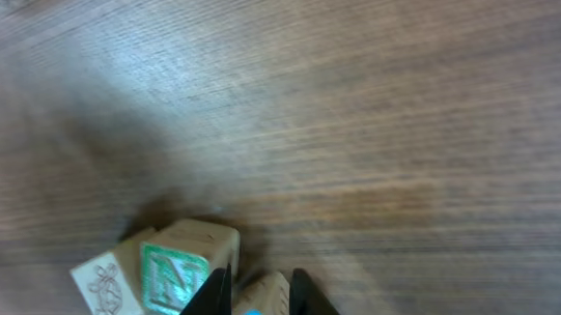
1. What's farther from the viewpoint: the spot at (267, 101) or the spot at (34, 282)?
the spot at (34, 282)
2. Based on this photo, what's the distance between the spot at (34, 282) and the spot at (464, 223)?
roughly 233 mm
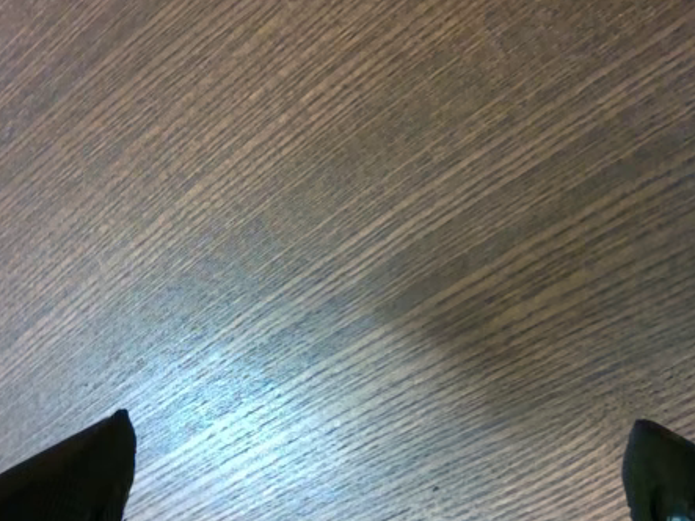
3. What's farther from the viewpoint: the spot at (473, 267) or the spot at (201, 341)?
the spot at (201, 341)
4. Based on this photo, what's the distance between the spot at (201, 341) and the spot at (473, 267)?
roughly 90 mm
